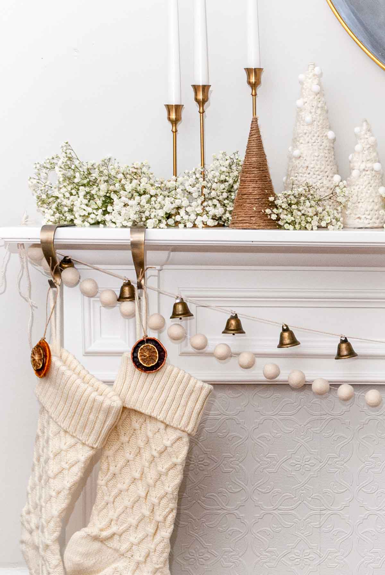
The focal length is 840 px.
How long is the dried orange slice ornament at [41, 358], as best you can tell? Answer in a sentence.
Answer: The longest side of the dried orange slice ornament at [41, 358] is approximately 0.06 m.
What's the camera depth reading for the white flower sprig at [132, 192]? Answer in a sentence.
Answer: In camera coordinates, the white flower sprig at [132, 192] has a depth of 1.31 m.
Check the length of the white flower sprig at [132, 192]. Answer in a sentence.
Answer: The estimated length of the white flower sprig at [132, 192] is 0.32 m.
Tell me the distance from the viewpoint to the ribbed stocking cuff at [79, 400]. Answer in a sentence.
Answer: The z-distance from the camera to the ribbed stocking cuff at [79, 400] is 1.29 m.
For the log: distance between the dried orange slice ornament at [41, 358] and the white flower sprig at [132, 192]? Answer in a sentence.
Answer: The segment joining the dried orange slice ornament at [41, 358] and the white flower sprig at [132, 192] has a length of 0.30 m.
